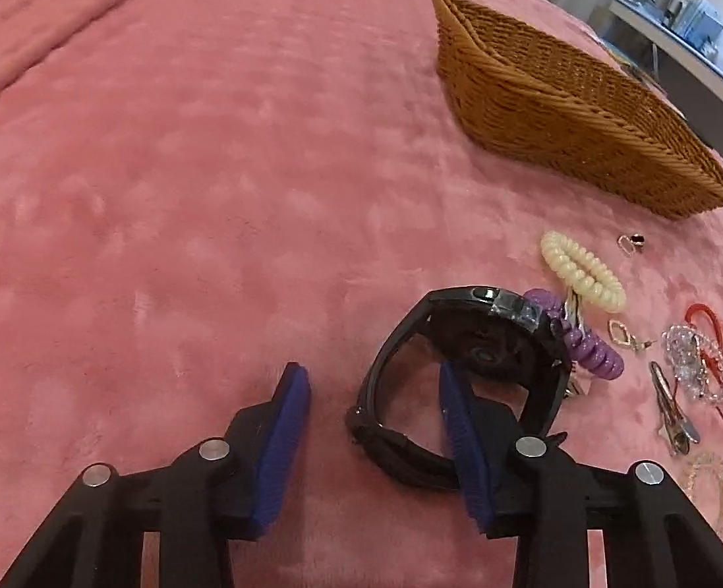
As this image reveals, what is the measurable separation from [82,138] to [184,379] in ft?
0.468

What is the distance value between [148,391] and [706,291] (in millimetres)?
354

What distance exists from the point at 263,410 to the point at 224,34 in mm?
292

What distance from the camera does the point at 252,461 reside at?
0.079 metres

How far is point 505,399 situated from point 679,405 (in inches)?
4.52

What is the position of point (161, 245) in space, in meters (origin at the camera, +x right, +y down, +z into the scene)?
(-0.076, -0.017, 0.139)

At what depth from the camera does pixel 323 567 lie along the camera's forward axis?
0.094 m

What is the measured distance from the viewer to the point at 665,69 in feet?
5.116

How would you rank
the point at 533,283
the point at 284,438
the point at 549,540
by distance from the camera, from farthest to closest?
the point at 533,283, the point at 284,438, the point at 549,540

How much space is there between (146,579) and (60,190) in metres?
0.156

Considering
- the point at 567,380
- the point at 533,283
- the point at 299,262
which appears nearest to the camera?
the point at 567,380

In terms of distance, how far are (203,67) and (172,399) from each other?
0.214 m

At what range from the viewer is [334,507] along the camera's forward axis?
0.345 ft

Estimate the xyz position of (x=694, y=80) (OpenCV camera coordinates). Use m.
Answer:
(1.762, -1.102, 1.365)

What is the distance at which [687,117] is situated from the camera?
1.468 m

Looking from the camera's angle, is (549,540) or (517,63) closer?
(549,540)

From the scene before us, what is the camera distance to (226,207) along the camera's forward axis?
15.8 cm

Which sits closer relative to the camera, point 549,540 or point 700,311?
point 549,540

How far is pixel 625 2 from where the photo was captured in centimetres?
133.6

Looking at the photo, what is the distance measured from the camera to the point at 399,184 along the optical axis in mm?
195

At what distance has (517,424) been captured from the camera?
0.088m

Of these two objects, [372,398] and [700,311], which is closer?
[372,398]

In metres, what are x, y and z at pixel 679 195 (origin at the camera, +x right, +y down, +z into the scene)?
(0.255, -0.075, 0.244)
